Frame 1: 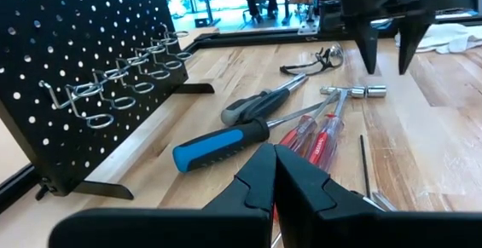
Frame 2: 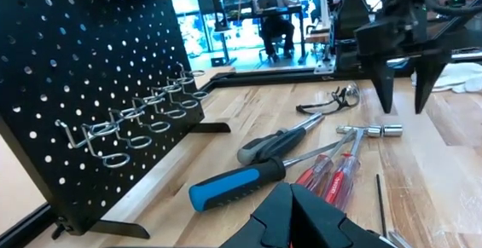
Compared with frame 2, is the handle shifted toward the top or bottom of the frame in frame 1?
top

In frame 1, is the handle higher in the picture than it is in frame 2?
yes

